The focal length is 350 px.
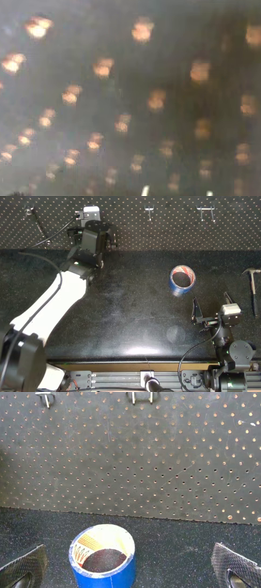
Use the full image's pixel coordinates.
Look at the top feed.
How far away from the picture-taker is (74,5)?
80 millimetres

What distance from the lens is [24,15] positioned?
89mm

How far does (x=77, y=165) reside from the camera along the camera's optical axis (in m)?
0.144

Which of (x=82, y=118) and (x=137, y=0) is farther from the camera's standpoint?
(x=82, y=118)

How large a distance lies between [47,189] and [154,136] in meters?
0.077

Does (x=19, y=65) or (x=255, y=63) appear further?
(x=19, y=65)

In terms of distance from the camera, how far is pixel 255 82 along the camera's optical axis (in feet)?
0.273

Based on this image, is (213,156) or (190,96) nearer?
(190,96)

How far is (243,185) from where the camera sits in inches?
4.90

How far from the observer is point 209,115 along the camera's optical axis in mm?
99

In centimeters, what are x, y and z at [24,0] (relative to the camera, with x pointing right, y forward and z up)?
(-2.4, 8.5, 2.3)

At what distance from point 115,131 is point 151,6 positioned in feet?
0.176

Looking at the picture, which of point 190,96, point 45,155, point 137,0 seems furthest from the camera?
point 45,155

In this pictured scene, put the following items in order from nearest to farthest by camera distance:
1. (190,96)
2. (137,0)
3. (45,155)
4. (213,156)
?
1. (137,0)
2. (190,96)
3. (213,156)
4. (45,155)

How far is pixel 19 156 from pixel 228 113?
92 millimetres

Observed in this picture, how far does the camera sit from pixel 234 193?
131 millimetres

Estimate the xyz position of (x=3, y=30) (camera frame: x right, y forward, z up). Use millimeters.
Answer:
(-32, 95, 17)

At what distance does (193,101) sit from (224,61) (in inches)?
0.73

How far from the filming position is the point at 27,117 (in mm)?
124

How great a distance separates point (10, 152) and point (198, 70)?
0.094 m

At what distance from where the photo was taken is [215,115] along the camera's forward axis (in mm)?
98

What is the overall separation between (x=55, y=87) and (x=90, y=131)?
0.87 inches

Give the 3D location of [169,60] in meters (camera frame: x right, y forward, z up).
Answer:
(0.010, 0.086, 0.009)
